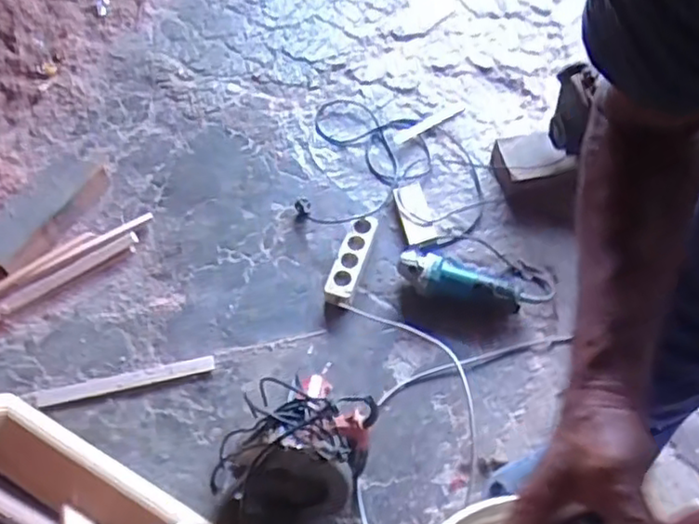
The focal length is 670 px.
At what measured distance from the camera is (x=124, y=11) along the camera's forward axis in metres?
1.814

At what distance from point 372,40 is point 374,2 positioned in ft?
0.539

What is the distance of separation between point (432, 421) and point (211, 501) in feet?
1.369

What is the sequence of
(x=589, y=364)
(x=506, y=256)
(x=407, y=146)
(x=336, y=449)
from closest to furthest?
1. (x=589, y=364)
2. (x=336, y=449)
3. (x=506, y=256)
4. (x=407, y=146)

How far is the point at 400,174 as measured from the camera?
151.6cm

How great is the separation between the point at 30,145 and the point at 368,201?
0.831 meters

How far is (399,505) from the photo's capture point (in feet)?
3.784

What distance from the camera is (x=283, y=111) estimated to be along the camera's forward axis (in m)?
1.659

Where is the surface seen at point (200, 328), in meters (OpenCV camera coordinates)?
(-0.296, 0.132, 1.322)

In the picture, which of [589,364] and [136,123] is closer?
[589,364]

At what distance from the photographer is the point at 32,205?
145.5 cm

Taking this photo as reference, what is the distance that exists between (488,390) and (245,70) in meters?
1.036

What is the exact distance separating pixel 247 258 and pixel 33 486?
0.579m

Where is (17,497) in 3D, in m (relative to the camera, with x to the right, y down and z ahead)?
(-0.556, 0.394, 1.114)

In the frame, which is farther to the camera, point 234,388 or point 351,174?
point 351,174

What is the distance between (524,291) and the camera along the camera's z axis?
133.2 cm

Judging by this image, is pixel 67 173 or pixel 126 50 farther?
pixel 126 50

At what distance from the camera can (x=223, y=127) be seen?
63.85 inches

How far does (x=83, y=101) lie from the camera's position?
1679 millimetres

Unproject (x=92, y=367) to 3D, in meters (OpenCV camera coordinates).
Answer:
(-0.504, 0.207, 1.306)

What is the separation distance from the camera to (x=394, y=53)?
178.4 centimetres

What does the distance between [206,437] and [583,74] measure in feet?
3.262

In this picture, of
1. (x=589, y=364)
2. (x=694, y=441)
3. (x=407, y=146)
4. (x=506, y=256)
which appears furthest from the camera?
(x=407, y=146)
